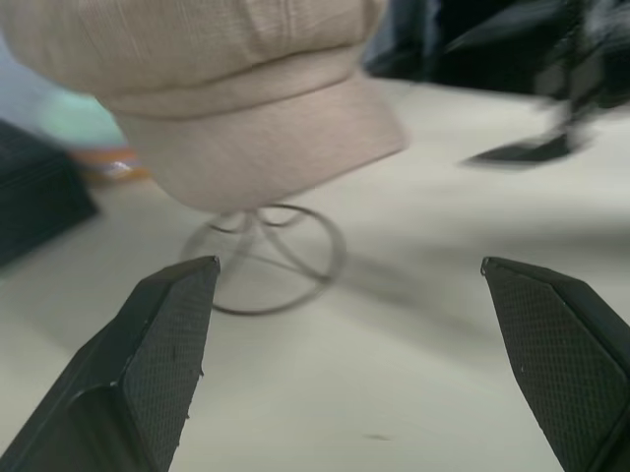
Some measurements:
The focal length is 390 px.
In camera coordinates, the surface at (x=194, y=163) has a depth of 7.2 in.
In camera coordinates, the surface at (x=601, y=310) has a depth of 2.8 in.
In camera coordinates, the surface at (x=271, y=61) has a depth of 6.6 in.
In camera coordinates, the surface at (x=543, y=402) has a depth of 3.0 in.
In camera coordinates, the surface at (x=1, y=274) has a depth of 14.2 in.
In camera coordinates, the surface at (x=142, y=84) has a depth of 6.4 in.
